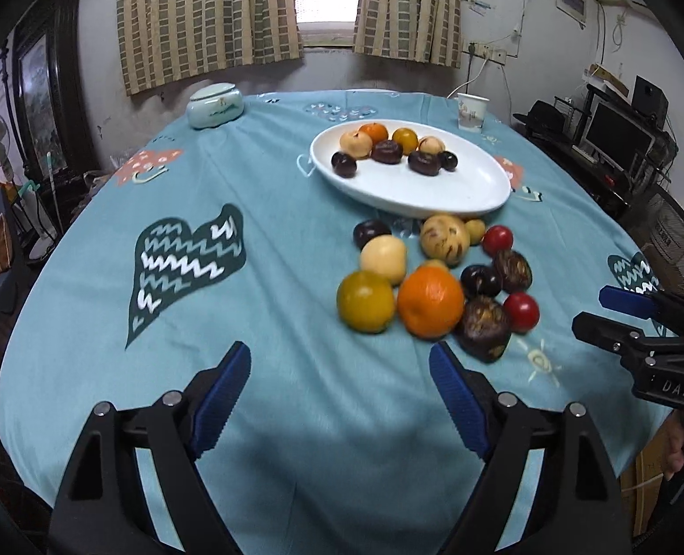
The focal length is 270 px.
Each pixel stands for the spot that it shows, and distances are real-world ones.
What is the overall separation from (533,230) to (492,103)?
1244mm

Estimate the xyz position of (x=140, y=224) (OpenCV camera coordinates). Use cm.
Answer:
(-24.1, -6.2, 25.4)

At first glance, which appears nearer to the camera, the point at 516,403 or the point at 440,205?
the point at 516,403

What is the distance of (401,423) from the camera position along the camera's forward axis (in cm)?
14.1

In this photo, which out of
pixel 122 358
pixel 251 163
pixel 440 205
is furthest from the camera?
pixel 251 163

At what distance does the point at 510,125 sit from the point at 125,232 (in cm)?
164.5

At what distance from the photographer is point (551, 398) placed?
0.458 ft

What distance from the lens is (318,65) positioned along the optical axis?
90.6 centimetres

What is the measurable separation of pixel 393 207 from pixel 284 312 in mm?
133

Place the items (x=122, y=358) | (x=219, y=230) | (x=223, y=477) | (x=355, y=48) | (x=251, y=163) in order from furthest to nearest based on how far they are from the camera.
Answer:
(x=355, y=48) > (x=251, y=163) > (x=219, y=230) > (x=122, y=358) > (x=223, y=477)

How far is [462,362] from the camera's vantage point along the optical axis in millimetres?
166

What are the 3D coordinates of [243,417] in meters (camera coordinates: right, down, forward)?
(-0.058, 0.084, 0.139)

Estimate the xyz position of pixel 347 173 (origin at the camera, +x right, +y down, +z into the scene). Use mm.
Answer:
(7, -119, 295)

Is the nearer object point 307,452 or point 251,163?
point 307,452

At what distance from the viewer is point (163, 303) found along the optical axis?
190 millimetres

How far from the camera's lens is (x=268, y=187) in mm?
297

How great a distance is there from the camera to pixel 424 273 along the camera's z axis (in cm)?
16.8

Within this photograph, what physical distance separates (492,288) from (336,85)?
1188 mm

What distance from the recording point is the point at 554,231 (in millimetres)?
262

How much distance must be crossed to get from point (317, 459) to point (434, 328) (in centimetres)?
10.6

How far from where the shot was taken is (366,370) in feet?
0.54

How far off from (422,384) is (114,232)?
0.37m
